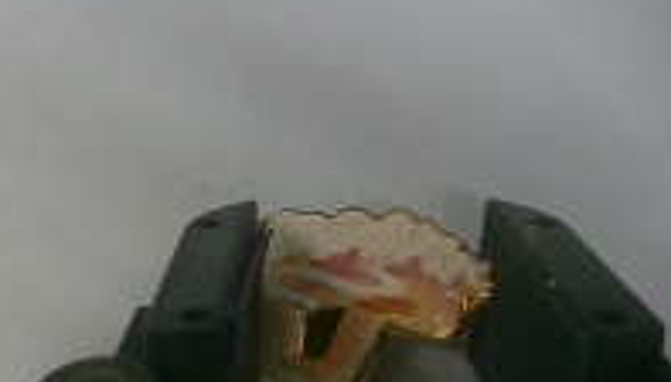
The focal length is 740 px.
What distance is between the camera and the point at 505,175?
125 millimetres

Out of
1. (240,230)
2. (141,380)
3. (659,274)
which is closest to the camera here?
(141,380)

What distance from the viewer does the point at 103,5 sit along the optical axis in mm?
136

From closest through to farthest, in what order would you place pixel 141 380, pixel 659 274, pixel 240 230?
pixel 141 380, pixel 240 230, pixel 659 274

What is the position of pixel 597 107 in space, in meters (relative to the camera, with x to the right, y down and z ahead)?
(0.045, -0.014, 0.131)

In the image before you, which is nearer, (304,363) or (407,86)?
(304,363)

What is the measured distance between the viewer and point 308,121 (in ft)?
0.418

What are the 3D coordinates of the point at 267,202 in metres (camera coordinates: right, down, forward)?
(-0.011, 0.002, 0.121)

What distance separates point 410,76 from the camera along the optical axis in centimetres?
13.2

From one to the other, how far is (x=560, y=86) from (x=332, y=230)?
0.060 metres

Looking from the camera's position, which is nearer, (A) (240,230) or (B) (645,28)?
(A) (240,230)

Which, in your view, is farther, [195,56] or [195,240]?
[195,56]

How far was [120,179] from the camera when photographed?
4.77 inches

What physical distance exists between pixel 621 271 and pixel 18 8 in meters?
0.115

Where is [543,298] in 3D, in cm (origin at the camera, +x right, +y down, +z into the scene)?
(2.2, 1.1, 7.8)

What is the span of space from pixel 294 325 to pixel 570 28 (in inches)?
3.27

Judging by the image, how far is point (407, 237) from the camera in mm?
93

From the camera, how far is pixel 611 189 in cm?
12.5

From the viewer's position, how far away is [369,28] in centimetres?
13.6

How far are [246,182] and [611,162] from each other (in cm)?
6.1

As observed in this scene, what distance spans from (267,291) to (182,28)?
0.065m

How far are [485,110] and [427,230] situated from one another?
4.3 cm

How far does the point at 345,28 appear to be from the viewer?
136mm
